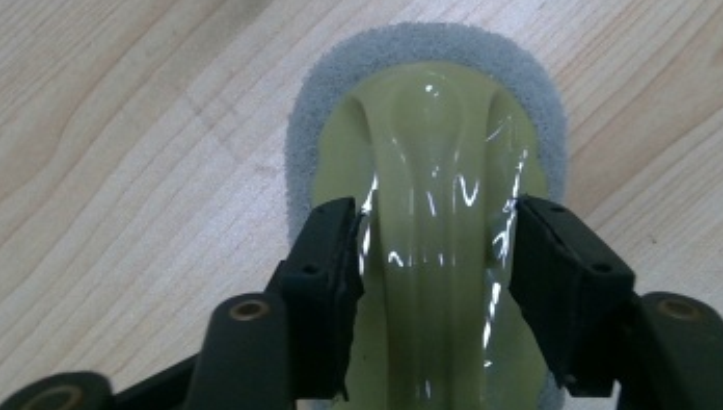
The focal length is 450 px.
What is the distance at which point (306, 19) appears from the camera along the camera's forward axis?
0.153m

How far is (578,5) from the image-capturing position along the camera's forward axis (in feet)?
0.464

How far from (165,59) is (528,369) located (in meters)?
0.150

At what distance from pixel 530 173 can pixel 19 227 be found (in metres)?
0.172

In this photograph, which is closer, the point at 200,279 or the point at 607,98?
the point at 607,98

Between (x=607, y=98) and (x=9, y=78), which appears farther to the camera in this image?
(x=9, y=78)

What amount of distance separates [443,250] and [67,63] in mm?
148

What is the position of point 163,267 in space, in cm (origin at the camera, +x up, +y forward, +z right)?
(-2.2, 16.1, -6.9)

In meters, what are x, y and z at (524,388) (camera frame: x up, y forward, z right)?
(-0.046, 0.109, 0.041)

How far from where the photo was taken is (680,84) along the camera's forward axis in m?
0.134

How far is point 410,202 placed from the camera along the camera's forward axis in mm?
96

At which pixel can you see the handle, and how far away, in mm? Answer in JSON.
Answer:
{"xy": [439, 217], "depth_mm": 96}

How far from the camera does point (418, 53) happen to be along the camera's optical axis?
142 millimetres

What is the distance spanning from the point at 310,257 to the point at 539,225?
0.142 feet

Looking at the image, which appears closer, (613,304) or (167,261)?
(613,304)

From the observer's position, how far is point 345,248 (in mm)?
86

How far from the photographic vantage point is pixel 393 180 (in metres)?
0.097

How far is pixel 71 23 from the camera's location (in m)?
0.160
